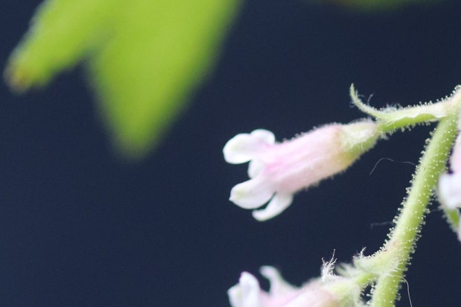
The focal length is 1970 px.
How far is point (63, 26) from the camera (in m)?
0.17
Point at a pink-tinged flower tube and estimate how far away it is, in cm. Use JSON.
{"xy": [293, 162], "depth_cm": 12.8}
